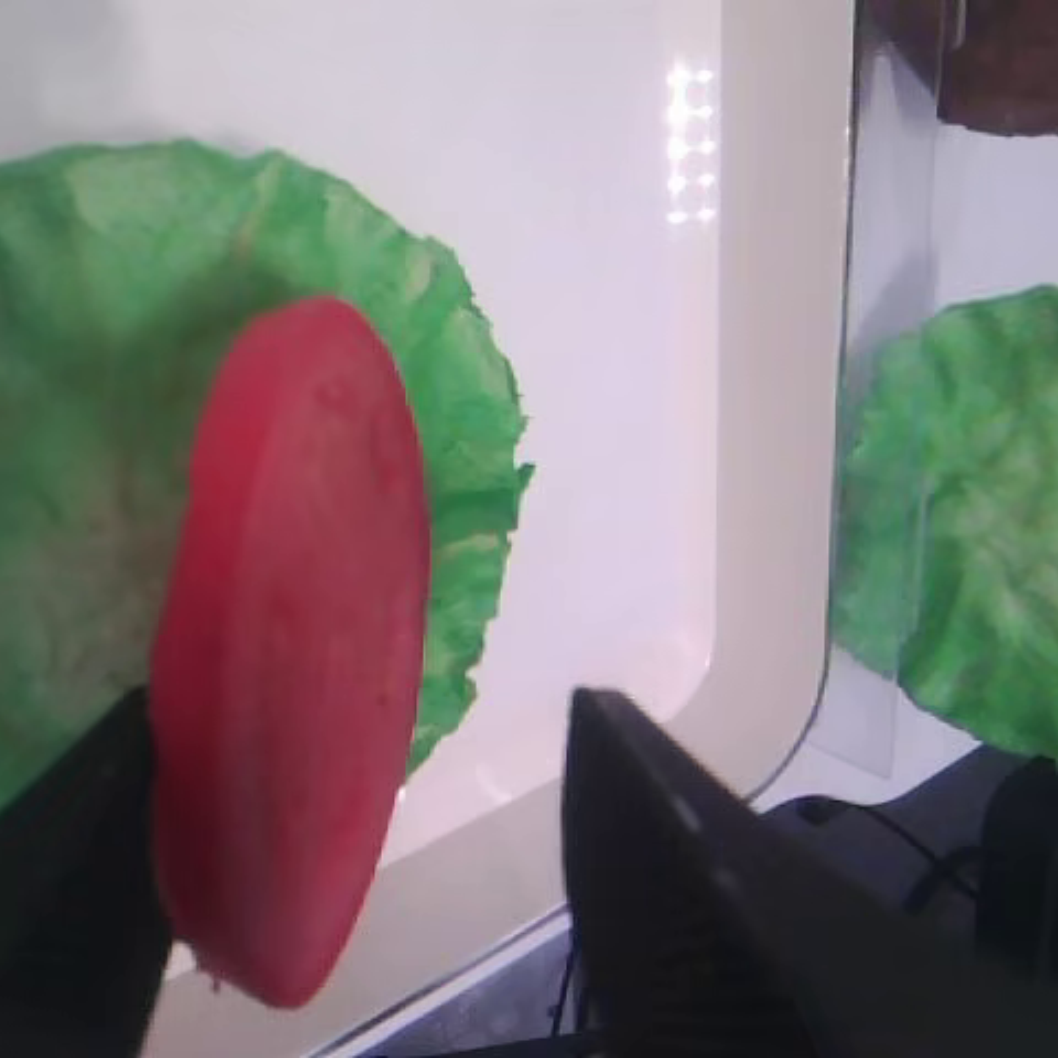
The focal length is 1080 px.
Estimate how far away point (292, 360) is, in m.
0.12
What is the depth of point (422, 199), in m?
0.19
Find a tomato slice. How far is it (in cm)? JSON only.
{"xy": [289, 644], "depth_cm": 11.5}
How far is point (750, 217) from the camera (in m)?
0.22
